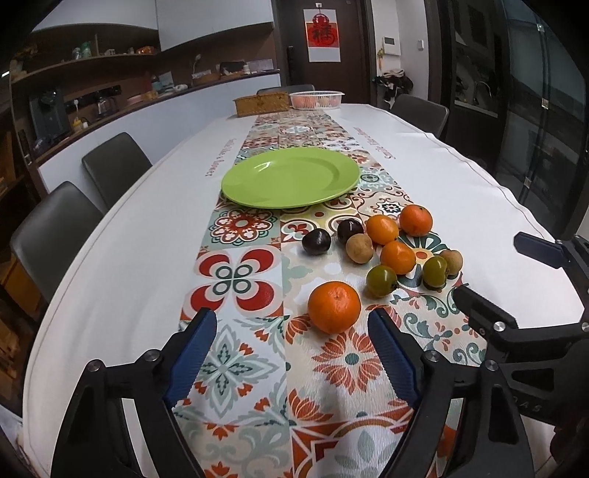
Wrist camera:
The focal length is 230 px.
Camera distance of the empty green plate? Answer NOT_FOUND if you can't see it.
The range from the camera to the empty green plate is 36.0 centimetres.

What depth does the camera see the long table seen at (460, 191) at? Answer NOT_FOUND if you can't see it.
Judging by eye, the long table seen at (460, 191) is 31.1 centimetres from the camera.

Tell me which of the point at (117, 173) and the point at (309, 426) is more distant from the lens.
Of the point at (117, 173) and the point at (309, 426), the camera is farther from the point at (117, 173).

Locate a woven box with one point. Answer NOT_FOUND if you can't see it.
(262, 103)

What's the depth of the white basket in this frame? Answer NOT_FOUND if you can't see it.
From the viewpoint of this photo, the white basket is 85.1 centimetres away.

